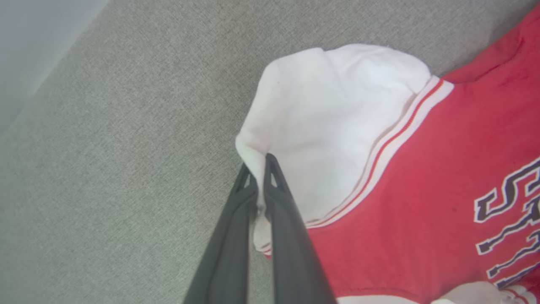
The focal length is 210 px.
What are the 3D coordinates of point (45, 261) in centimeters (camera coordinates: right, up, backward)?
(-20.3, -10.6, -17.2)

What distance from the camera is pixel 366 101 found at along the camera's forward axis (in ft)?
0.45

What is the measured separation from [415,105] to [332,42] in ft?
0.23

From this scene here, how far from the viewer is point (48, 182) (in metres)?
0.17

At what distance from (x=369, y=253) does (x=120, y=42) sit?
25.0 centimetres

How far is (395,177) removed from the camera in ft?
0.49

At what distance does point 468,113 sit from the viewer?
0.455ft

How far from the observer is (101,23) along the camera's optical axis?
0.513ft

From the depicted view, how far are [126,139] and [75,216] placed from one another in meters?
0.08

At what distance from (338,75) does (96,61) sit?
0.18 meters

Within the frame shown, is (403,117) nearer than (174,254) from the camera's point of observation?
Yes

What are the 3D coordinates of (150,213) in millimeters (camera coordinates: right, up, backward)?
(-94, -54, -161)

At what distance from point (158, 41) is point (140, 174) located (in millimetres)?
102

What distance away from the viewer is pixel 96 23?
0.515ft

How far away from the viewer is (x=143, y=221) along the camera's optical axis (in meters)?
0.16

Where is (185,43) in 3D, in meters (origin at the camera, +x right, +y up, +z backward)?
(-0.061, 0.074, -0.150)

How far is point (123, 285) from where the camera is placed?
169mm

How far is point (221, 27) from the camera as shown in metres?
0.15

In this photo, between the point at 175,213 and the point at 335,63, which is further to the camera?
the point at 175,213

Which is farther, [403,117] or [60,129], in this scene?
[60,129]

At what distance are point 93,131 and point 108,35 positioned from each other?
7.6 cm
